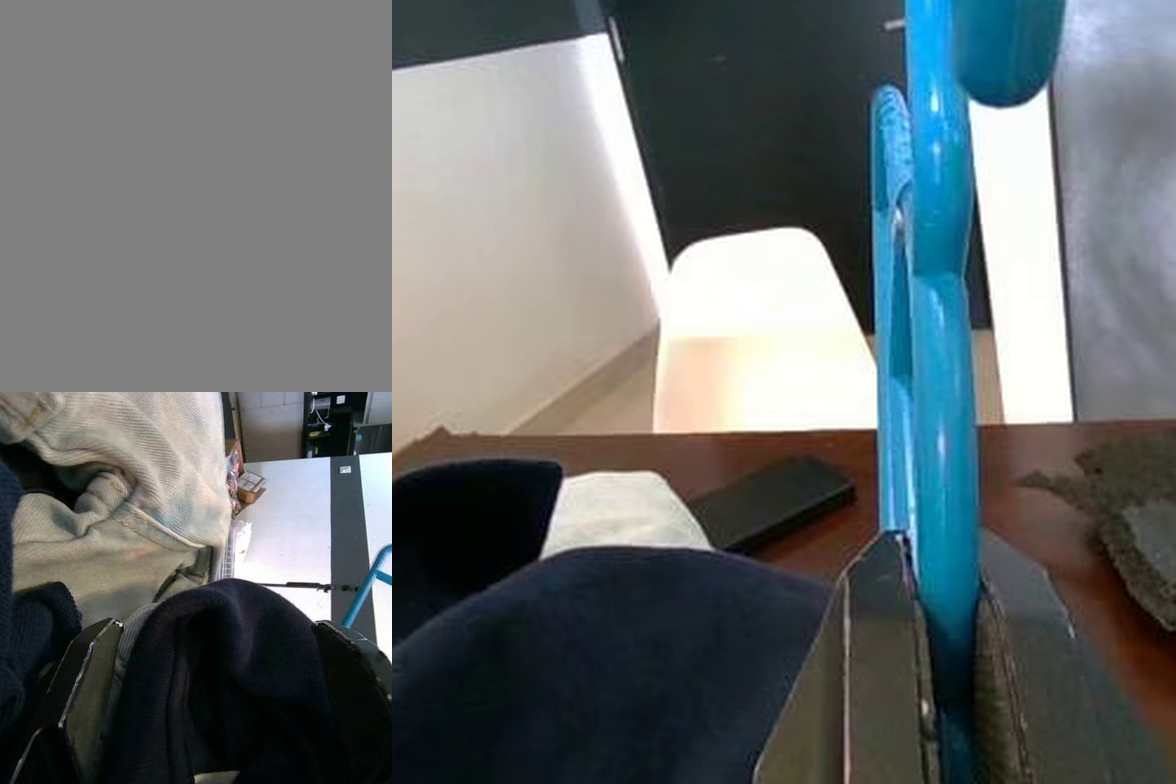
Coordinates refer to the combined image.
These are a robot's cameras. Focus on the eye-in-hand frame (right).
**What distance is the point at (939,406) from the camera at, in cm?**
8.5 cm

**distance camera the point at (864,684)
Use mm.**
76 mm

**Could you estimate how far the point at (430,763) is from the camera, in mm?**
169 mm

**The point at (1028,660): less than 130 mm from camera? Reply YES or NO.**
YES

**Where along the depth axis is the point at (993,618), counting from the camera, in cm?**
8.2 cm

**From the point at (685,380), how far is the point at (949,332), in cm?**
109.9 cm

